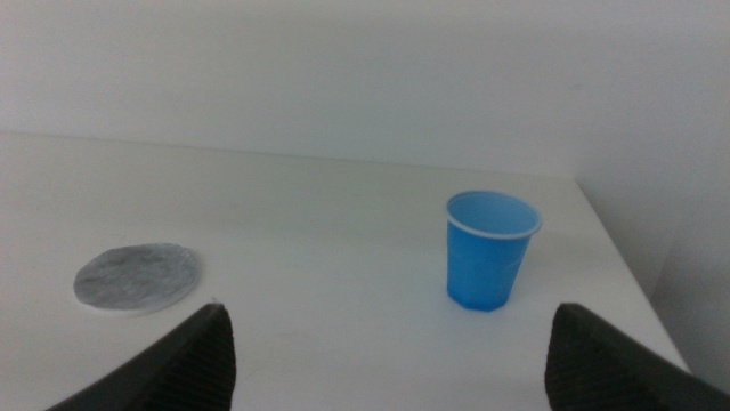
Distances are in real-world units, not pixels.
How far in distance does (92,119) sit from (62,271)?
301 millimetres

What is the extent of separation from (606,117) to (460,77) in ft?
0.576

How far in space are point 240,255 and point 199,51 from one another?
0.279 metres

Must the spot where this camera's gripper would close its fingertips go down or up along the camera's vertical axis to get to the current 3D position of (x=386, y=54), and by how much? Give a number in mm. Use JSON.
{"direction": "up", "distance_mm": 207}

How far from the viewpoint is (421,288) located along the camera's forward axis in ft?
1.387

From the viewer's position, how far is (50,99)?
2.113 feet

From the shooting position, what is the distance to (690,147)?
0.605 m

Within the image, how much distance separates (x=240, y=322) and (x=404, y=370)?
0.123 metres

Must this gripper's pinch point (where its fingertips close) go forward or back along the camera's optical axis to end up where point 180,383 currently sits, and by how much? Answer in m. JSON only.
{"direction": "back", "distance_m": 0.030}

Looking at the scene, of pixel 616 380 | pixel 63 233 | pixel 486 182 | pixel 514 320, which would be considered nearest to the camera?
pixel 616 380

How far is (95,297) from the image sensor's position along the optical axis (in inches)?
15.18

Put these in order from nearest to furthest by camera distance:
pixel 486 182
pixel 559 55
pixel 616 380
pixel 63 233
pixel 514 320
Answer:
pixel 616 380, pixel 514 320, pixel 63 233, pixel 559 55, pixel 486 182

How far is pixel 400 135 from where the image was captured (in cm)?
62.9

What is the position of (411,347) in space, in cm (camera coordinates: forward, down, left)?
(36.2, 9.8, -3.8)

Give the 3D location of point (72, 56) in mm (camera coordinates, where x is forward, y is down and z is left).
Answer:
(615, -180, 339)

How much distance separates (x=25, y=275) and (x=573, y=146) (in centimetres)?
57.5

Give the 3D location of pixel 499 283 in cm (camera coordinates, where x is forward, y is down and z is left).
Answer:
(38.4, 5.6, -10.5)

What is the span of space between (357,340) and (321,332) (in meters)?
0.027

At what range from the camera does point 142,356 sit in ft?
0.300

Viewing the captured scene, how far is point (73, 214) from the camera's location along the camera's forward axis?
19.91 inches

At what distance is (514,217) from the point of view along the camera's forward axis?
0.394 meters

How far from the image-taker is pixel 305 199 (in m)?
0.555

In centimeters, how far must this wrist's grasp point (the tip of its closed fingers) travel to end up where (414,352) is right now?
25.0

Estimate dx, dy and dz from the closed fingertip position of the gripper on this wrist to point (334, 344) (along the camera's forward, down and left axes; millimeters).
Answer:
(241, 63, 23)

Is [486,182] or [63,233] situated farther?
[486,182]

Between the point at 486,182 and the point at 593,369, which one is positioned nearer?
the point at 593,369
